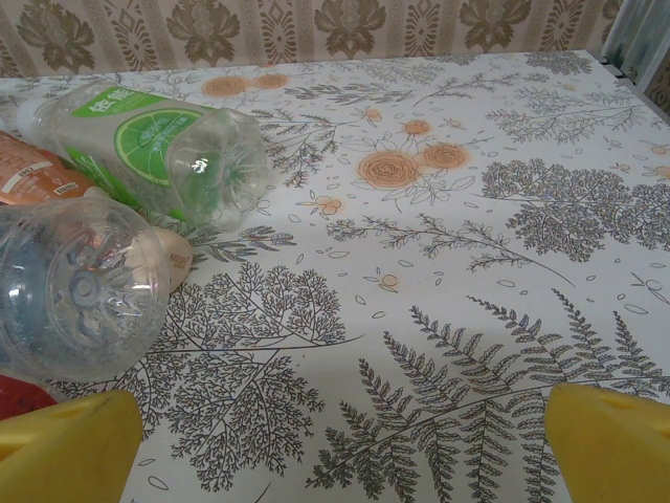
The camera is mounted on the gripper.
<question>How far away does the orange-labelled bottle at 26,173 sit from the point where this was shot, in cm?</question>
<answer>Roughly 19.3 cm from the viewpoint.</answer>
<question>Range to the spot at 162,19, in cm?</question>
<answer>That's 38.5 cm.</answer>
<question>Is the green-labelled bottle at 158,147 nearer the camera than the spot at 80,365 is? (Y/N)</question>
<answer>N.</answer>
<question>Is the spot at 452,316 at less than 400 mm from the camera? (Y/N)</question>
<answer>Y.</answer>
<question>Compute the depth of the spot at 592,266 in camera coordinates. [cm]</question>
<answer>Approximately 21.1 cm.</answer>
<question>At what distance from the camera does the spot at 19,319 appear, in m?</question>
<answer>I'd estimate 0.121 m.</answer>
